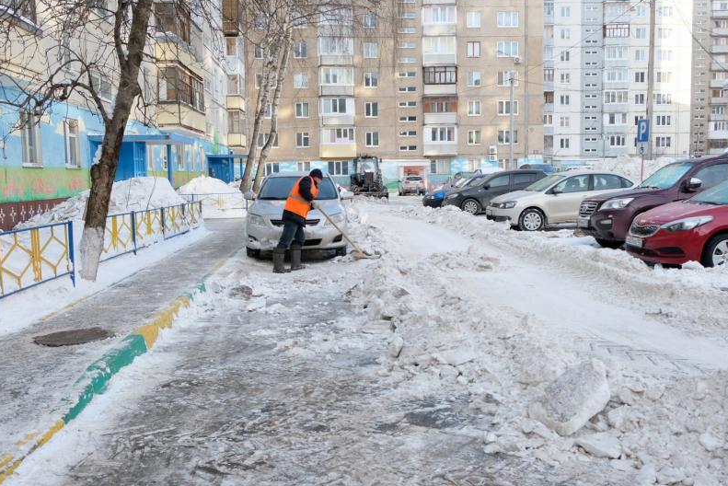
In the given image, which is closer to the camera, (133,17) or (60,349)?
(60,349)

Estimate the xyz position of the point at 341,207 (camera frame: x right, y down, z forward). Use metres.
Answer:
(-0.42, -0.67, 12.35)

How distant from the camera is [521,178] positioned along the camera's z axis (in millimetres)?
21557

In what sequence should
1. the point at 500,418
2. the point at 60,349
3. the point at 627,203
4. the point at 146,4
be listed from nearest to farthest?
1. the point at 500,418
2. the point at 60,349
3. the point at 146,4
4. the point at 627,203

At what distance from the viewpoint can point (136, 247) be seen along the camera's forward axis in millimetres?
12769

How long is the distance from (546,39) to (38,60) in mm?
60274

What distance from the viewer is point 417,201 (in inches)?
1425

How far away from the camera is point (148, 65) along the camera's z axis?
1068 inches

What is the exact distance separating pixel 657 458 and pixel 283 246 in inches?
307

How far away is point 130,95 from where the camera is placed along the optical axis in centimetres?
926

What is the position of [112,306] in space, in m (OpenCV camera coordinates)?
(-2.97, 0.75, 7.77)

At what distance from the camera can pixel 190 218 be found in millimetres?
17582

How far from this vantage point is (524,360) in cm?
493

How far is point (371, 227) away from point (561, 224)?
5142 millimetres

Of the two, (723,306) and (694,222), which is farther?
(694,222)

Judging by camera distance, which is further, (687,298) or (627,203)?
(627,203)

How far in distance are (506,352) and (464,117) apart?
5281 centimetres

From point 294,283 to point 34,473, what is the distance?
616 centimetres

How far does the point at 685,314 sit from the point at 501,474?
165 inches

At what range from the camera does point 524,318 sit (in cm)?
621

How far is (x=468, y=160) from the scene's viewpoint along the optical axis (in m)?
56.2

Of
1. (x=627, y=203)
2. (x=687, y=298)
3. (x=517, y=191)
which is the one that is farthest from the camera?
(x=517, y=191)

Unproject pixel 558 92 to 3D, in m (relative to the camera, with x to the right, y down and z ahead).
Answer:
(20.18, -15.64, 68.23)
